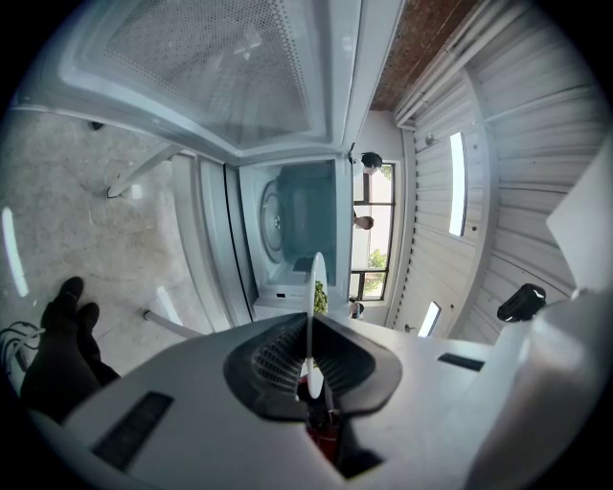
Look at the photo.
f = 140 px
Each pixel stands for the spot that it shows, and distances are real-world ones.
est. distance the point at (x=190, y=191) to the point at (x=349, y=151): 29.5 centimeters
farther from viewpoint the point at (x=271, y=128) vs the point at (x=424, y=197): The point at (x=424, y=197)
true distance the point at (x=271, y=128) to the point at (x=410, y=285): 354.6 centimeters
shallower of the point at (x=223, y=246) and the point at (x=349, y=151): The point at (x=349, y=151)
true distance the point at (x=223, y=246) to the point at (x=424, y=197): 309.8 centimeters
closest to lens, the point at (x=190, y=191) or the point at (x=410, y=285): The point at (x=190, y=191)
